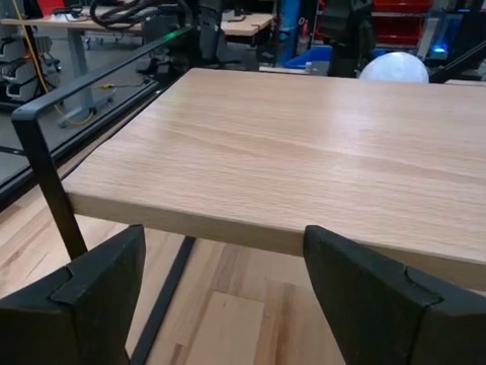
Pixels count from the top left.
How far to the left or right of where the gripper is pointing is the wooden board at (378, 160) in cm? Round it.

right by 8

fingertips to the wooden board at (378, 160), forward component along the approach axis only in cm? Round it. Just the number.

6

